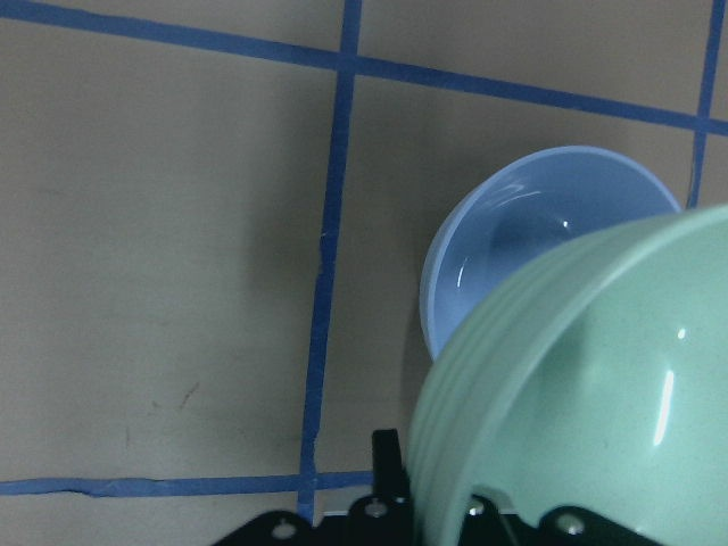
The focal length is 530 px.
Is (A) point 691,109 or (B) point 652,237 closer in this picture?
(B) point 652,237

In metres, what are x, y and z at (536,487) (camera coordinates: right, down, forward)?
(0.055, 0.069, 0.171)

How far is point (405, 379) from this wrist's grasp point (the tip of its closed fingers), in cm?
15.9

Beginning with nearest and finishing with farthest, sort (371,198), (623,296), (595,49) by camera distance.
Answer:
(623,296), (371,198), (595,49)

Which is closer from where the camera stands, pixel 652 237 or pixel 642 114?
pixel 652 237

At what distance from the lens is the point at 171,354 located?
11.29 inches

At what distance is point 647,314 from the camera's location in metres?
0.16

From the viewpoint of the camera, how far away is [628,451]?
0.572 feet

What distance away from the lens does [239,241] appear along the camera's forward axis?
289mm

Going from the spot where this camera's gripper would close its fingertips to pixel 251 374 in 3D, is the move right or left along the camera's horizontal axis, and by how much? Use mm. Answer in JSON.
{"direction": "left", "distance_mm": 77}

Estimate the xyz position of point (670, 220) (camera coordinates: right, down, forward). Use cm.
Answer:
(6.8, -1.2, 11.9)

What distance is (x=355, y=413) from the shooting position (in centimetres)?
31.4

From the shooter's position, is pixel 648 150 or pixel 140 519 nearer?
pixel 140 519

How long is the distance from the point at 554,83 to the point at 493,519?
0.28 m

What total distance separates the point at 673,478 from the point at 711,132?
0.891ft

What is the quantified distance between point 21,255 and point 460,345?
0.24 meters

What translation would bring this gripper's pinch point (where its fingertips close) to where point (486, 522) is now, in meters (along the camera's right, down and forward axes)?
(0.012, -0.007, -0.052)

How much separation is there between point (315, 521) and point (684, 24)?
0.39m

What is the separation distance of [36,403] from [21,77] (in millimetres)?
164

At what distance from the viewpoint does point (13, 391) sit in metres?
0.27

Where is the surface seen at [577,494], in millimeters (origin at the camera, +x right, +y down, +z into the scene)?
(69, 72, 173)

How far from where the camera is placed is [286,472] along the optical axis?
0.31 metres

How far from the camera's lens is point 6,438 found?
0.27 metres

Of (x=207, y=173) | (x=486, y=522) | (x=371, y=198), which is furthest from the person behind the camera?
(x=371, y=198)

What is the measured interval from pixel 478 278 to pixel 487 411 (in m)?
0.21

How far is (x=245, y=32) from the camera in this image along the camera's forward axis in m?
0.28

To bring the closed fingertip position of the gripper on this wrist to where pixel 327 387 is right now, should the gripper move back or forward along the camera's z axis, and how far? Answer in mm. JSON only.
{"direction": "forward", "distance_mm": 148}
